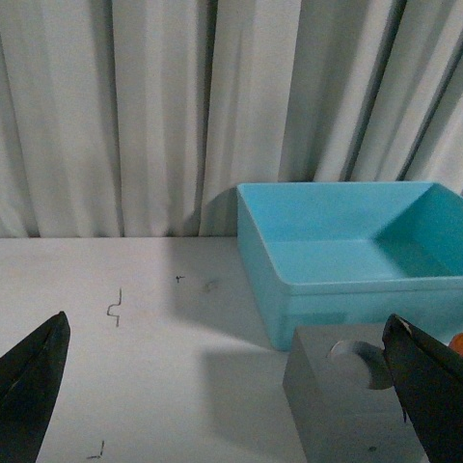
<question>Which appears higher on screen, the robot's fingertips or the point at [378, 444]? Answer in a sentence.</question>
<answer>In the camera image, the robot's fingertips appear higher than the point at [378, 444].</answer>
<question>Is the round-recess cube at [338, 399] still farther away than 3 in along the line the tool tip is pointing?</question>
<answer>Yes.</answer>
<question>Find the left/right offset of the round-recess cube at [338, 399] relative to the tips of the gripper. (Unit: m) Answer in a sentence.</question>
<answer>The arm's lateral step to align the jaws with the round-recess cube at [338, 399] is 0.104 m right.</answer>
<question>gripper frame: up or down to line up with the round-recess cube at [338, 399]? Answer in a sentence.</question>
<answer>In the end effector's frame, pointing straight at the round-recess cube at [338, 399] requires the gripper to move down.</answer>
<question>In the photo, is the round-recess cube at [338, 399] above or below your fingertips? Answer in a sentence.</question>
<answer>In the photo, the round-recess cube at [338, 399] is below the fingertips.</answer>
